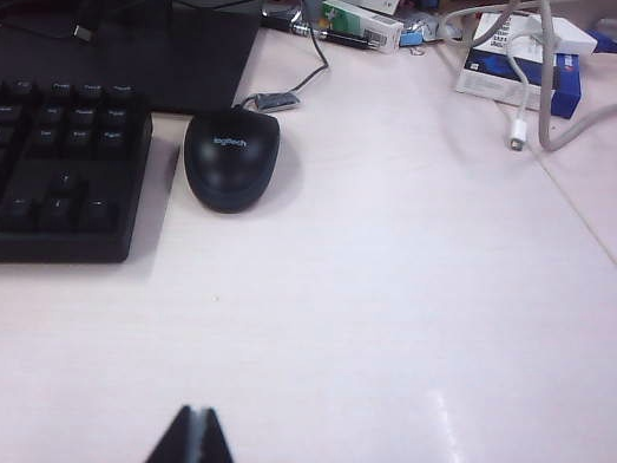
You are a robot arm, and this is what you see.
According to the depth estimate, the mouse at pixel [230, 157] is 32.1 centimetres from the camera.
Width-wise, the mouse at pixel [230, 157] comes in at 5.8 centimetres.
